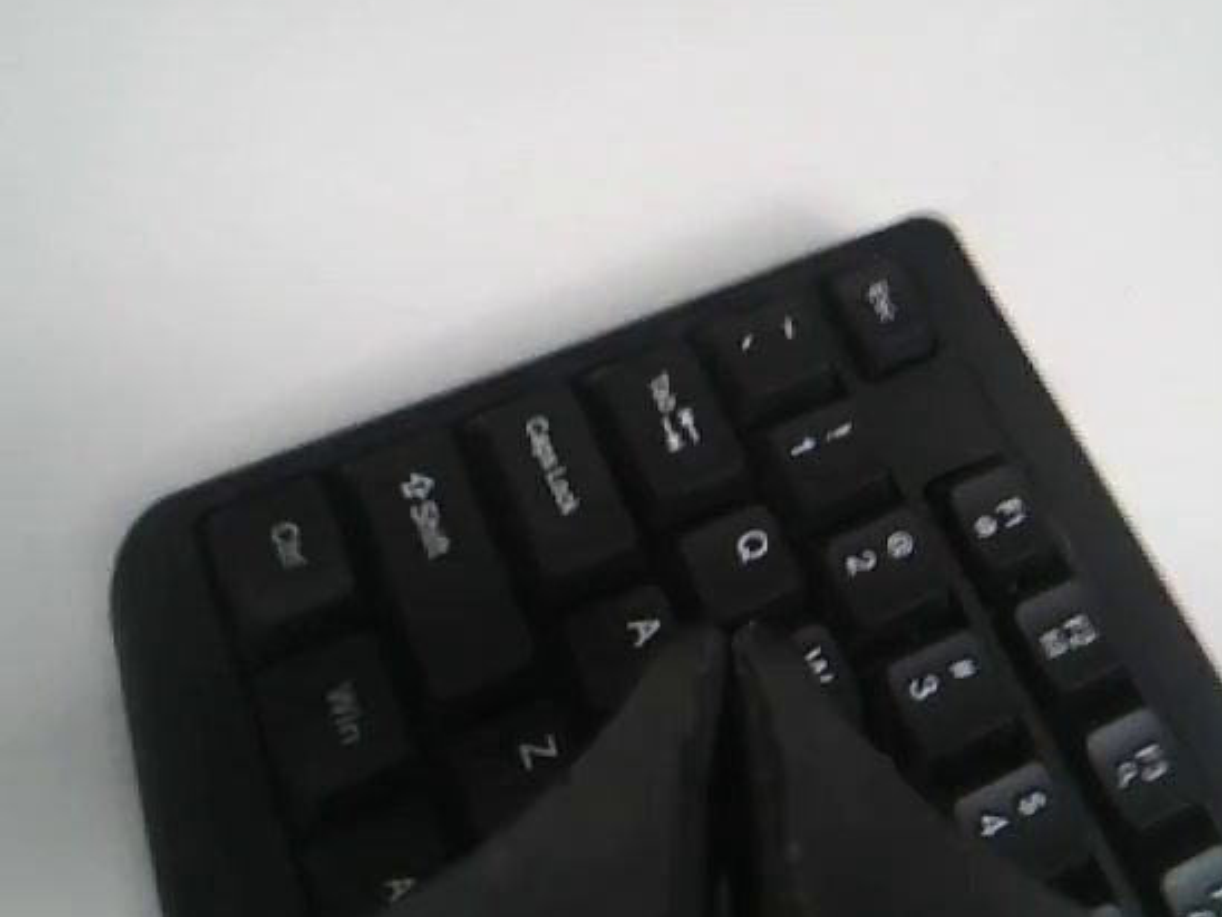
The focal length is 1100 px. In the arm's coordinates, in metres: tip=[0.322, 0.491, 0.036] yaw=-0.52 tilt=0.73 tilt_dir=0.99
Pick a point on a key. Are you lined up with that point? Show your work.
Key: at (643, 630)
Where the gripper would land if it went straight down: (697, 794)
Offset right in the picture ≈ -0.009 m
Offset up in the picture ≈ 0.020 m
Picture right, in the arm's axes = (cos(yaw), sin(yaw)) = (cos(-0.52), sin(-0.52)) = (0.868, -0.497)
Picture up, in the arm's axes = (-sin(yaw), cos(yaw)) = (0.497, 0.868)
Move = offset right * picture right + offset up * picture up = -0.009 * (0.868, -0.497) + 0.020 * (0.497, 0.868) = (0.002, 0.022) m
Target = tip + move = (0.322, 0.491) + (0.002, 0.022) = (0.324, 0.513) m
Distance to move = sqrt(0.002^2 + 0.022^2) = 0.022 m
Lined up (within 0.02 m)? 0.022 >= 0.02, so no
